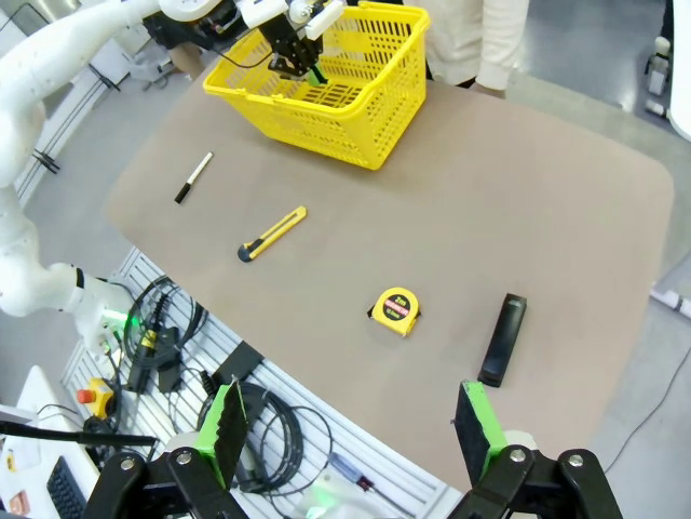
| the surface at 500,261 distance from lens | 21.0 in |
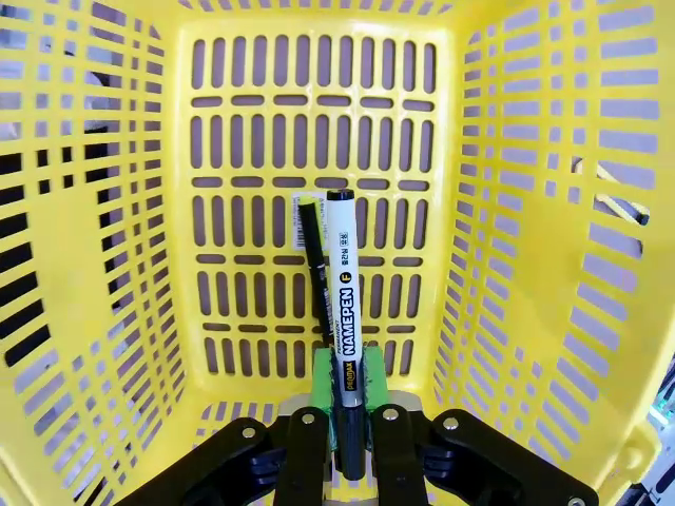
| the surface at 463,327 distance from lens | 9.3 in |
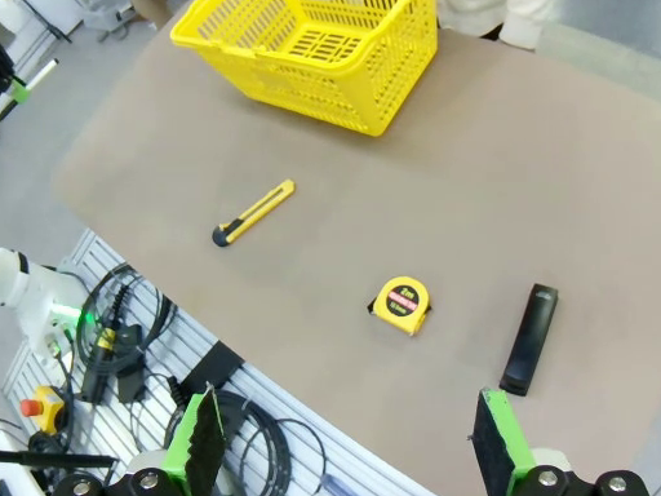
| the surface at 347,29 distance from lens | 29.8 in |
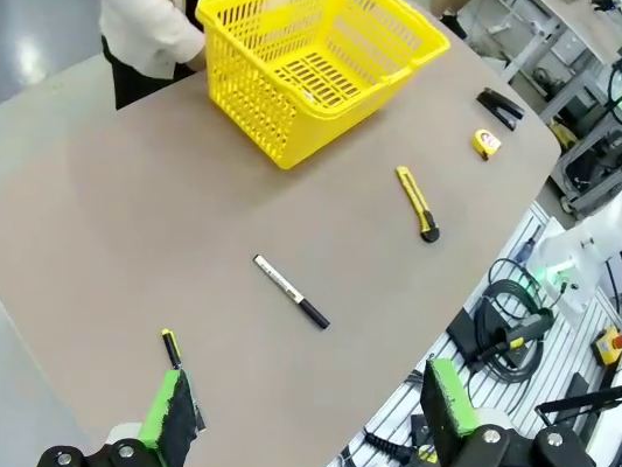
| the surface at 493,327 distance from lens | 32.4 in |
